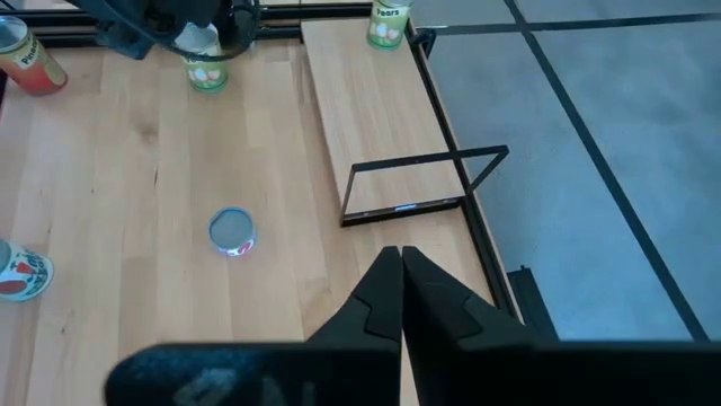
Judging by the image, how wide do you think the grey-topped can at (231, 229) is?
I'd estimate 0.06 metres.
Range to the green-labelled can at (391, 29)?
About 0.65 metres.
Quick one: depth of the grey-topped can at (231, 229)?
About 0.53 metres.
